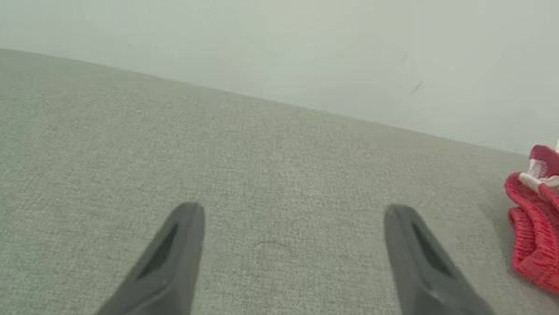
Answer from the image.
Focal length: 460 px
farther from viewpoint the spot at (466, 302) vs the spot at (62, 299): spot at (62, 299)
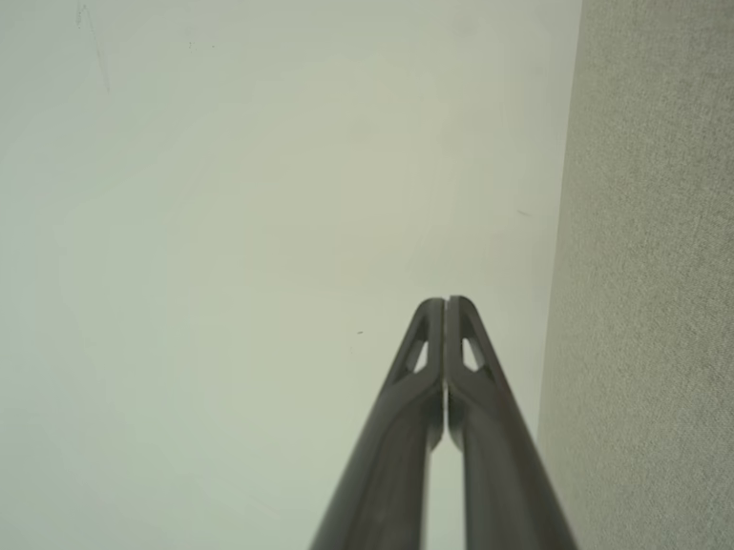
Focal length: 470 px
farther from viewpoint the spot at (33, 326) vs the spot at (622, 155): spot at (33, 326)
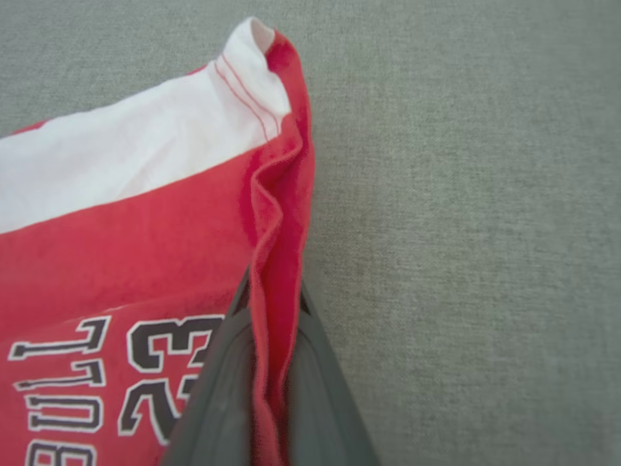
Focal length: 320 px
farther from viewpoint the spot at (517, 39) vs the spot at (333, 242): spot at (517, 39)
